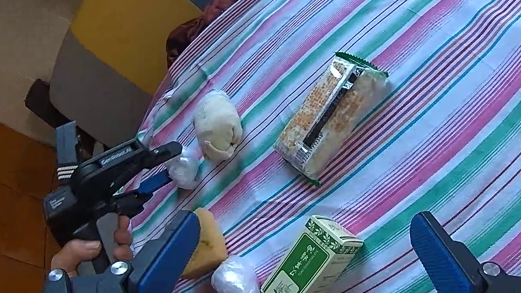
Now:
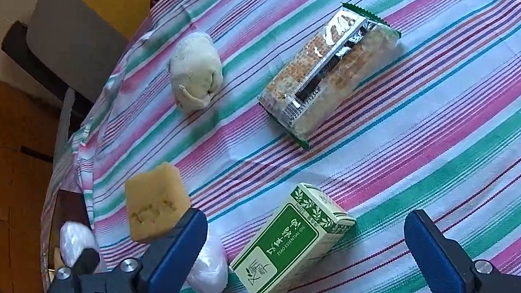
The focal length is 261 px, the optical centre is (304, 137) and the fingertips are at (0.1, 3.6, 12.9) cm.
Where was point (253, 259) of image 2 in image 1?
[279, 281]
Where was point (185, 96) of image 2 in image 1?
[211, 150]
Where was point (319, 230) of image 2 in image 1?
[329, 252]
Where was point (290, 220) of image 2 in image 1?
[306, 247]
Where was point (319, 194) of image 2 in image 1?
[329, 223]
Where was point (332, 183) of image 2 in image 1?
[342, 212]
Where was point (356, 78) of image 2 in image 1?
[353, 121]
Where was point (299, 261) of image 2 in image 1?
[315, 279]
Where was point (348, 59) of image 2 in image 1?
[343, 105]
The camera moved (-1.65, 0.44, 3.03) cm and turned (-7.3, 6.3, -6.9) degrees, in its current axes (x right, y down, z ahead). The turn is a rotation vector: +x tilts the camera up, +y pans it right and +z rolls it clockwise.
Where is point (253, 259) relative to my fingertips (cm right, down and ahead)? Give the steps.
In image 1: (279, 281)
Lens distortion: too large to triangulate
Depth ≈ 13.5 cm
Right of the camera ≈ -2.9 cm
Down from the camera ≈ 7.0 cm
Offset = (right, down, depth) - fingertips = (-2.9, 7.0, 13.5) - (0.1, 3.6, 12.9) = (-3.0, 3.4, 0.6) cm
If I closed now, would that point be between the fingertips? no
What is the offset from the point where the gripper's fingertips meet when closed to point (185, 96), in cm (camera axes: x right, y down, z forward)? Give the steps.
In image 1: (211, 150)
Lens distortion: too large to triangulate
Depth ≈ 20.8 cm
Right of the camera ≈ -10.3 cm
Down from the camera ≈ -3.5 cm
Offset = (right, down, depth) - fingertips = (-10.3, -3.5, 20.8) - (0.1, 3.6, 12.9) = (-10.4, -7.1, 7.9) cm
If I closed now, would that point be between the fingertips? no
